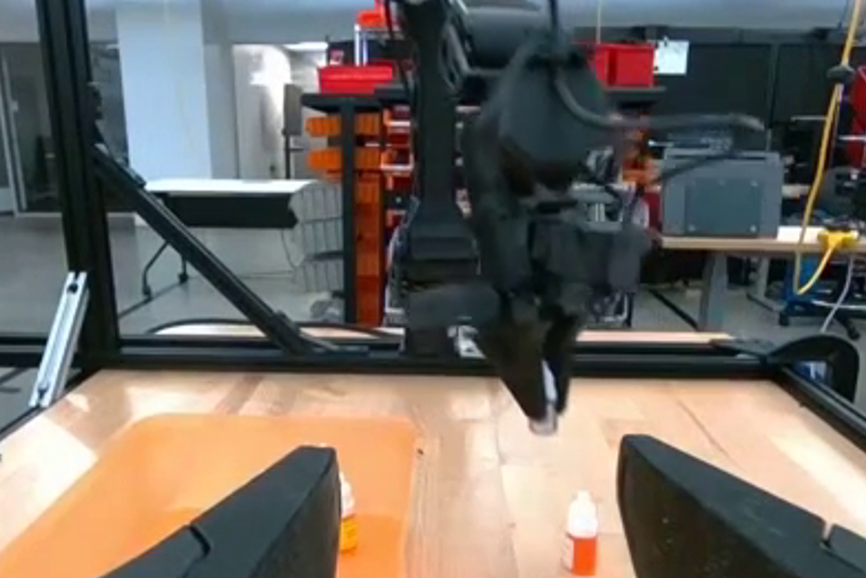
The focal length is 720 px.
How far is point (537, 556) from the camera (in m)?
0.439
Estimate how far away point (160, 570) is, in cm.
6.4
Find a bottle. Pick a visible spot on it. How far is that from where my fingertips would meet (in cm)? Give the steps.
Where the fingertips would meet: pixel (483, 461), depth ≈ 10.9 cm
Bottle: pixel (579, 543), depth ≈ 42.2 cm
Ahead = object depth − fingertip depth = 42.2 − 10.9 = 31.3 cm
Right of the fingertips ≈ 8.7 cm
Down from the fingertips ≈ 10.2 cm
Straight-line distance = √(ahead² + right² + down²) = √(31.3² + 8.7² + 10.2²) = 34.1 cm
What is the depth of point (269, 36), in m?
4.631
